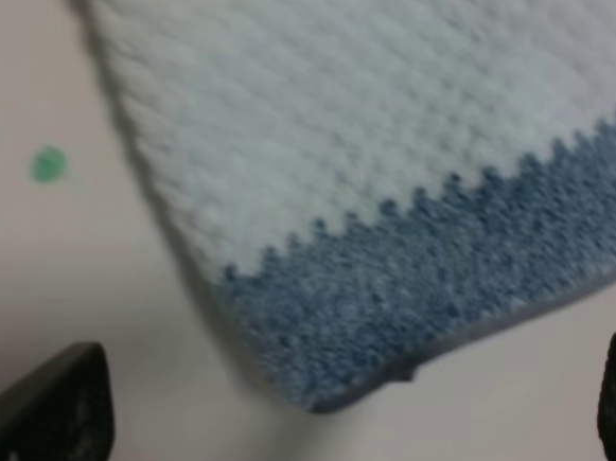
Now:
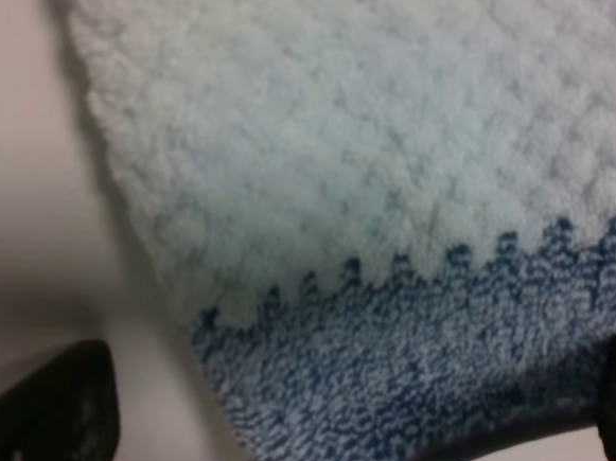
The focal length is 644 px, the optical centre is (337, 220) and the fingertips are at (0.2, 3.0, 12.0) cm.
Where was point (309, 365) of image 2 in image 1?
[302, 303]
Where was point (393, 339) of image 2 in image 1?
[357, 276]
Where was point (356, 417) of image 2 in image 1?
[339, 338]
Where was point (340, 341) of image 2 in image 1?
[322, 283]
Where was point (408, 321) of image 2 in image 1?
[365, 260]
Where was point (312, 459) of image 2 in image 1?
[311, 371]
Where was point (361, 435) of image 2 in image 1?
[344, 351]
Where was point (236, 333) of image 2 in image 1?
[249, 281]
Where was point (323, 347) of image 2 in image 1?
[310, 289]
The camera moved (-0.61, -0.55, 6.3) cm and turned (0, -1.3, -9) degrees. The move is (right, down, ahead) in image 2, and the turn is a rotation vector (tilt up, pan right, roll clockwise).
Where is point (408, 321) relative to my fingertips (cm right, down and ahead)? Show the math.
Same point in image 1: (365, 260)
Lens distortion: small
With the camera's turn undone = (365, 260) rotated by (0, 1.3, 9) degrees = (373, 265)
Parallax in y = 265 − 321 = -56 px
Pixels from centre = 265 − 220 = 45 px
Depth = (focal length × move down − pixels from centre × move ahead) ÷ parallax = (644 × (-0.55) − 45 × 6.3) ÷ (-56) = (-354.2 − 283.5) ÷ (-56) = -637.7 ÷ (-56) = 11.4 cm
Right of the camera = (x − centre x) × depth ÷ focal length = (408 − 337) × 11.4 ÷ 644 = 1.3 cm
Down from the camera = (y − centre y) × depth ÷ focal length = (321 − 220) × 11.4 ÷ 644 = 1.8 cm
Offset = (right, down, depth) − fingertips = (1.3, 1.8, 11.4) − (0.2, 3.0, 12.0) = (1.1, -1.2, -0.6) cm
Is that point where the fingertips would close? maybe
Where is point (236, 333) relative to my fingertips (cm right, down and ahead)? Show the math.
Same point in image 1: (249, 281)
Lens distortion: small
With the camera's turn undone = (249, 281) rotated by (0, 1.3, 9) degrees = (255, 267)
Parallax in y = 267 − 333 = -66 px
Pixels from centre = 267 − 220 = 47 px
Depth = (focal length × move down − pixels from centre × move ahead) ÷ parallax = (644 × (-0.55) − 47 × 6.3) ÷ (-66) = (-354.2 − 296.1) ÷ (-66) = -650.3 ÷ (-66) = 9.9 cm
Right of the camera = (x − centre x) × depth ÷ focal length = (236 − 337) × 9.9 ÷ 644 = -1.6 cm
Down from the camera = (y − centre y) × depth ÷ focal length = (333 − 220) × 9.9 ÷ 644 = 1.7 cm
Offset = (right, down, depth) − fingertips = (-1.6, 1.7, 9.9) − (0.2, 3.0, 12.0) = (-1.8, -1.3, -2.1) cm
Is that point where the fingertips would close? no
